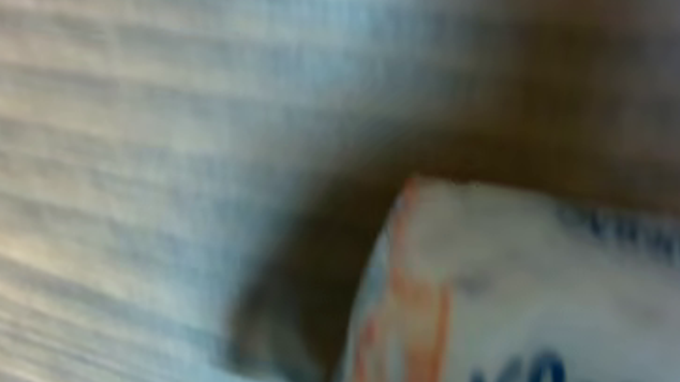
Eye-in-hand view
The surface at column 501, row 218 lies at roughly 69 millimetres from the camera.
From the surface at column 360, row 25 to the surface at column 523, row 135 it is 24 millimetres.
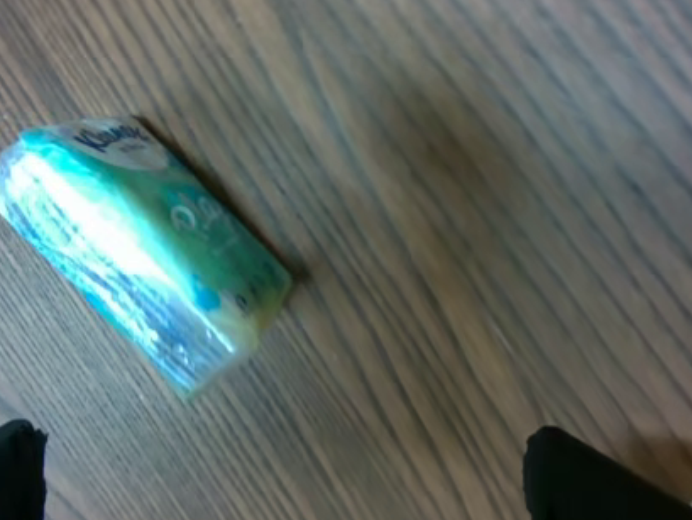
The surface at column 481, row 283 lies at roughly 171 millimetres from the camera.
From the surface at column 161, row 178 to the surface at column 682, row 514 it is 134 millimetres.
